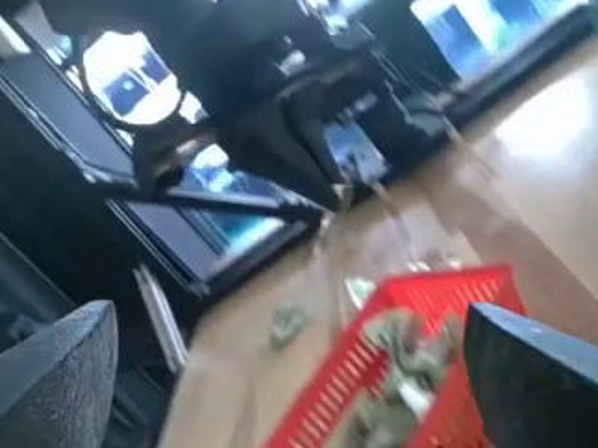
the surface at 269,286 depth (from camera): 740 mm
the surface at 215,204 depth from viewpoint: 763 mm
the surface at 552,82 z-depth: 675 mm
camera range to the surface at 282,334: 606 mm
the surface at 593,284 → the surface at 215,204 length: 477 mm
